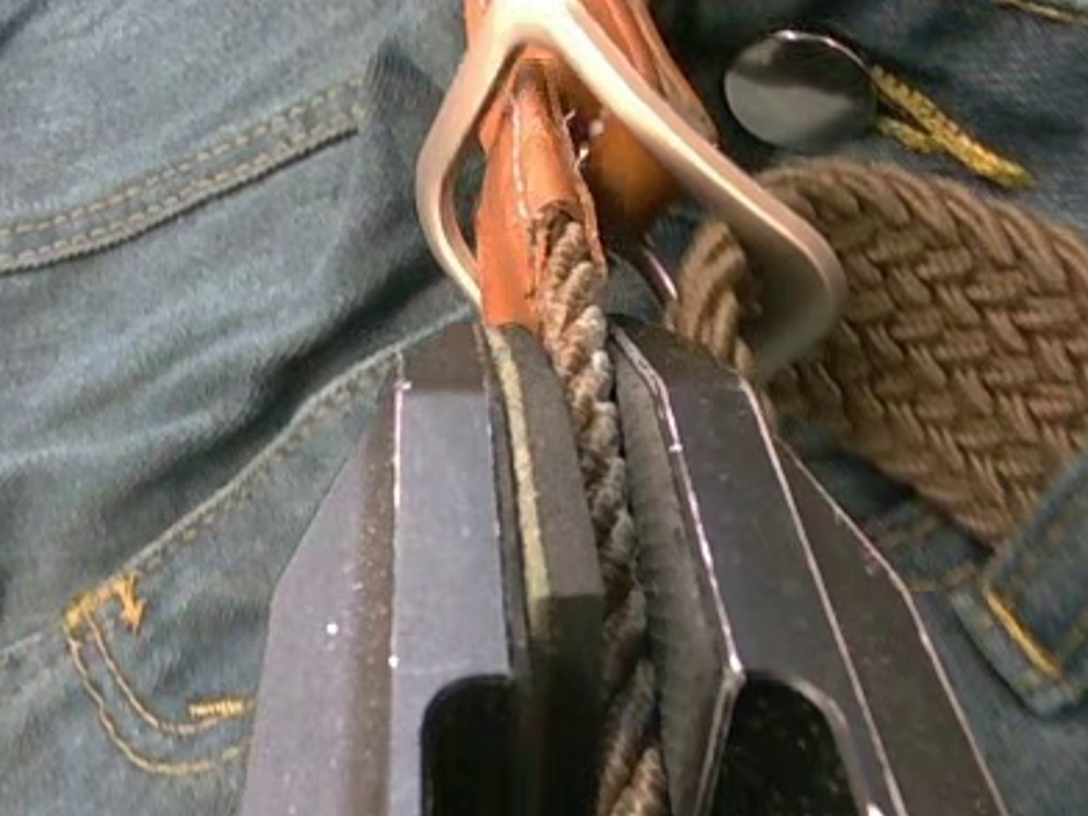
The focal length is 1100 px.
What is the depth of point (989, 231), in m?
0.093
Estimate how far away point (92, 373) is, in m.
0.194
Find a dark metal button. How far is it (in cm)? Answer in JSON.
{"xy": [800, 95], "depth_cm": 11.0}
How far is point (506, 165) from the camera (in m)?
0.094
